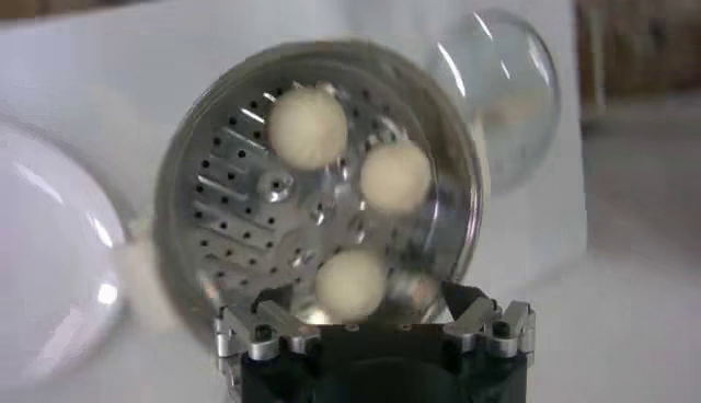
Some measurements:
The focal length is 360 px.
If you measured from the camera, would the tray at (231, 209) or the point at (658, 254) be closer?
the tray at (231, 209)
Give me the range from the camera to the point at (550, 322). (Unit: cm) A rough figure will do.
roughly 63cm
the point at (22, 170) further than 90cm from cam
no
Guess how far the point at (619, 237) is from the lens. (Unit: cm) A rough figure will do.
roughly 80cm
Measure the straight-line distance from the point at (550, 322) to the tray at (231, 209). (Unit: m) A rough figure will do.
roughly 0.57m
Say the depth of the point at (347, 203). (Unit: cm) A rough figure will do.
roughly 39cm
